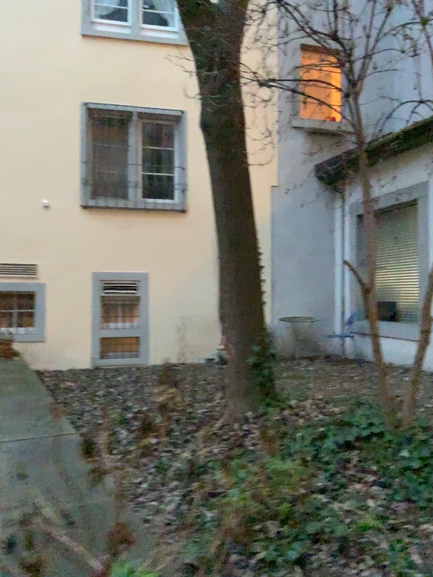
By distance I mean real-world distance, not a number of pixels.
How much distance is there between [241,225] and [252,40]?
4.22 feet

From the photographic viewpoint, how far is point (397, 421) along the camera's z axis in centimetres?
308

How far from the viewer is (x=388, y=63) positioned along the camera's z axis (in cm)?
265

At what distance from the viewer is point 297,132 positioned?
365cm

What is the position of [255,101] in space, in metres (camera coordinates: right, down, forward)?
(0.29, -1.33, 3.53)

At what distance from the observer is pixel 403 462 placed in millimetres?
2721

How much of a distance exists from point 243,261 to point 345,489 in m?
1.79

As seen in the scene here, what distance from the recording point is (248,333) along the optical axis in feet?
12.1

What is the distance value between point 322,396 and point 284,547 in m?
1.58

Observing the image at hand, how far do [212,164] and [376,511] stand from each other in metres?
2.59

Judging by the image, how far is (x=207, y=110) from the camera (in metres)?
3.39

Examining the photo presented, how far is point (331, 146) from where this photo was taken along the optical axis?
3.83 metres

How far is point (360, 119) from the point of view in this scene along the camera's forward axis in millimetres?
3521

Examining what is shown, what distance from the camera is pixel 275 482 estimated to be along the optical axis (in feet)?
8.38

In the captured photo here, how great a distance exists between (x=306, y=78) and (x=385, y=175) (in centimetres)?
142

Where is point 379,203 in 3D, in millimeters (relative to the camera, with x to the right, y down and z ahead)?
(1263, -614, 3709)

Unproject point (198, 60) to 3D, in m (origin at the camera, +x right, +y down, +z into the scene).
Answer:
(-0.11, -1.40, 3.04)

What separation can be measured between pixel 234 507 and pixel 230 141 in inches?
98.8
